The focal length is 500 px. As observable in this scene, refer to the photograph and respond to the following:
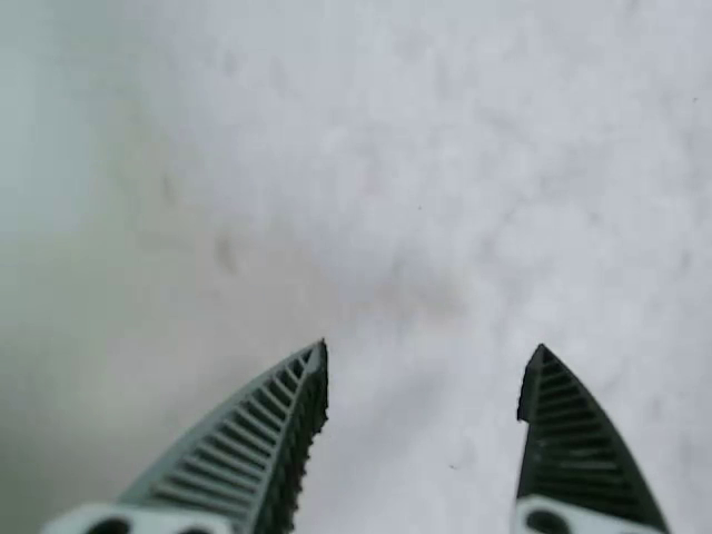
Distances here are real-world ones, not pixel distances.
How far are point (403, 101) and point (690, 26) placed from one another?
82 mm

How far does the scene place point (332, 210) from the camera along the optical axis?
14.9 centimetres

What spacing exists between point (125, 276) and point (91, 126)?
0.156 ft

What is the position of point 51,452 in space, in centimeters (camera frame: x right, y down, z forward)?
(-9.5, 5.8, 15.7)

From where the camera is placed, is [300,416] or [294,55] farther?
[294,55]

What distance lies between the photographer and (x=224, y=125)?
151 millimetres

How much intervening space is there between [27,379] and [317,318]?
3.71 inches

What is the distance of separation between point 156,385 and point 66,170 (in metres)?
0.072

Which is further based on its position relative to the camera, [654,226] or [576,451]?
[654,226]

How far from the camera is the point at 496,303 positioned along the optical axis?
0.473 feet

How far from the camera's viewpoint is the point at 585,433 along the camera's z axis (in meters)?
0.095

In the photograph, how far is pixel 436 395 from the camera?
14.6 cm

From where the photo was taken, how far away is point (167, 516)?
73 millimetres

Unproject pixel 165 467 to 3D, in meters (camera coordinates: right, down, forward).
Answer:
(-0.031, 0.033, 0.083)

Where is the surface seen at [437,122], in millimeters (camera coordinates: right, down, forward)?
(24, -42, 146)

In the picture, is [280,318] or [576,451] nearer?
[576,451]

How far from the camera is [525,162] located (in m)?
0.143

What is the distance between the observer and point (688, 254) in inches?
5.48

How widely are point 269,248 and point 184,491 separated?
0.082 metres

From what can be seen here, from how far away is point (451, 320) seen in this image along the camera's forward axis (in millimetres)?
145

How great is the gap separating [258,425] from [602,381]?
99 mm
